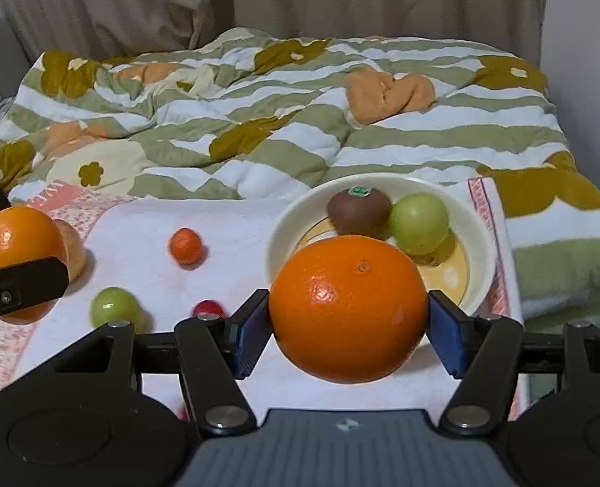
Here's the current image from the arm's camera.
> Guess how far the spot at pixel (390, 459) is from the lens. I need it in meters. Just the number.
0.051
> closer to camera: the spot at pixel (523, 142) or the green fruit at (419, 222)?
green fruit at (419, 222)
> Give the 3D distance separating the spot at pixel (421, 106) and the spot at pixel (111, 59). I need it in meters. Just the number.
1.184
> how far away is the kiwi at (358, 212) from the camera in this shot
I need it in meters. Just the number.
0.369
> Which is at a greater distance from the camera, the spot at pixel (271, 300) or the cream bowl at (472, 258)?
cream bowl at (472, 258)
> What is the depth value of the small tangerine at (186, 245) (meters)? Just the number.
0.397
